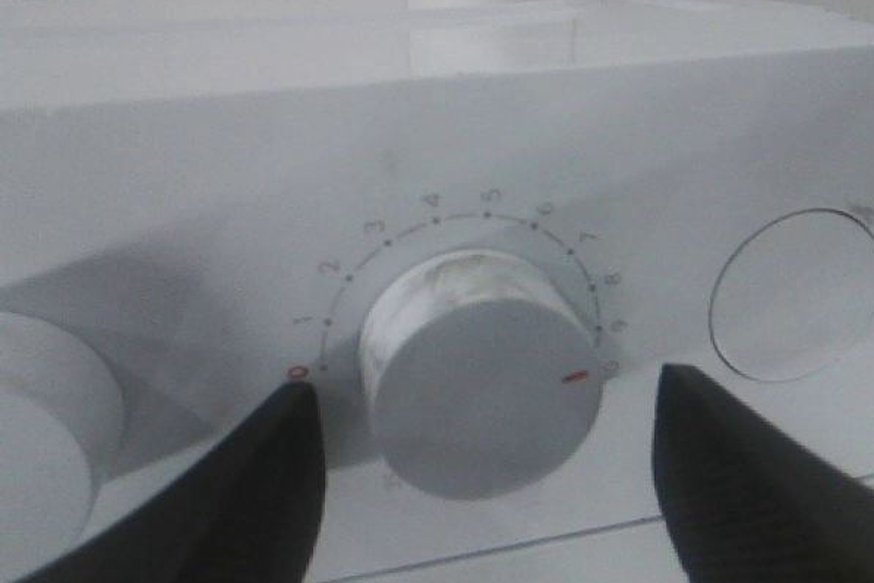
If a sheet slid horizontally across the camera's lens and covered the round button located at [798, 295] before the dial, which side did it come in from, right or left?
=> right
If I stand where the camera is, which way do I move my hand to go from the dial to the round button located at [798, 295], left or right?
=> right
